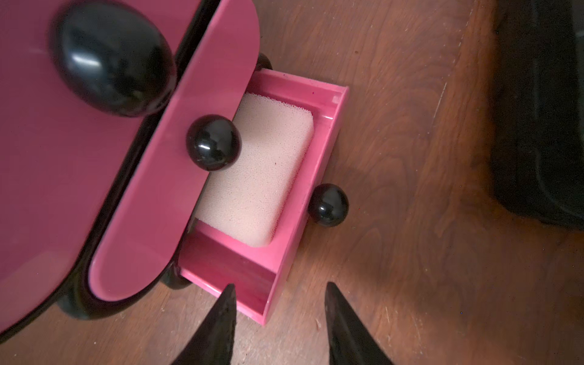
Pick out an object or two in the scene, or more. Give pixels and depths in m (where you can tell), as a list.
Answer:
- pulled-out pink drawer [220,269]
- pale sponge [262,176]: 0.164 m

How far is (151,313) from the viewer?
196 millimetres

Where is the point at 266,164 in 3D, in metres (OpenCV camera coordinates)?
(-0.012, -0.011, 0.166)

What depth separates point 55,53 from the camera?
6.6 cm

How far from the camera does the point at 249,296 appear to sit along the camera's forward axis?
149 millimetres

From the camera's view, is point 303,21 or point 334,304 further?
point 303,21

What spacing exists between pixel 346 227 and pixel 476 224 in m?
0.101

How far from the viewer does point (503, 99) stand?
159 millimetres

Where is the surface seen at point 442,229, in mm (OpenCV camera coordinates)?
(133, 39, 169)

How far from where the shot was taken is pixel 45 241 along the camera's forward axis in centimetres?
7.4

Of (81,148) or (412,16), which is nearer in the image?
(81,148)

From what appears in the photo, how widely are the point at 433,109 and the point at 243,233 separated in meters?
0.204

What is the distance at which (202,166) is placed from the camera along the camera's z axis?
0.116 meters

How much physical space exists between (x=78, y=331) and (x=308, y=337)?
0.755 feet

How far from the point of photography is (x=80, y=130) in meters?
0.075

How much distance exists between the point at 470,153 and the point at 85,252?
26.9 cm

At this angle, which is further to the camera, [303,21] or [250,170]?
[303,21]

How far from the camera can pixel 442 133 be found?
0.187 metres
